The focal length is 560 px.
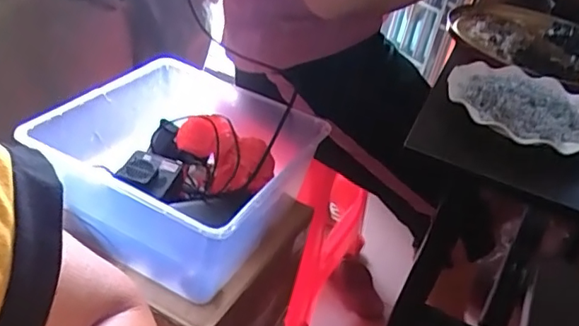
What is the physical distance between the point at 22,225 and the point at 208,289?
463 millimetres

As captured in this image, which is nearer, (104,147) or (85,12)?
(104,147)

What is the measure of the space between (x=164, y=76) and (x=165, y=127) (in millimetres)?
81

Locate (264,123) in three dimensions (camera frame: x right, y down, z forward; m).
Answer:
(-0.041, -0.064, 0.905)

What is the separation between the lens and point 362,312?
1.371 m

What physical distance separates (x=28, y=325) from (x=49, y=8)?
1.186 meters

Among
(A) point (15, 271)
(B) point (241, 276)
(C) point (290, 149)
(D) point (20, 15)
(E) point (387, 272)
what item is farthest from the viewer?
(E) point (387, 272)

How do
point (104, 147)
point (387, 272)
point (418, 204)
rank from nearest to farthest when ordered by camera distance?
point (104, 147) → point (418, 204) → point (387, 272)

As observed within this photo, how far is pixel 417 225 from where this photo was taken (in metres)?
1.079

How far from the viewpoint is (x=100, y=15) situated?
1319 mm

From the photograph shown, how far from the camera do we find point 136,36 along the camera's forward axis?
1.492m

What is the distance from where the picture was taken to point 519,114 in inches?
23.97

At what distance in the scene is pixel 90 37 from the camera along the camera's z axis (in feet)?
4.340

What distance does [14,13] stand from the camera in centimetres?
130.3

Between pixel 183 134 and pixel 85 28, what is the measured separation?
0.622 m

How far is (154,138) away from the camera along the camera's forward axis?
889mm

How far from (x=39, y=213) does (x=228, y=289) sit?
0.464 m

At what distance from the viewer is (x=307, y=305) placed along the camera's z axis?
49.32 inches

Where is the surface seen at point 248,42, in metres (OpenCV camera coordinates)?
(-0.068, -0.200, 0.929)

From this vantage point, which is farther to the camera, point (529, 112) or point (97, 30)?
point (97, 30)

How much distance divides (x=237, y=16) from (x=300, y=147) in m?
0.245

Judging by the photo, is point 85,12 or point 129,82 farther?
point 85,12

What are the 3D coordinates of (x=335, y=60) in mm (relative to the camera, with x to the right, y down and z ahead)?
(86, -192, 1042)
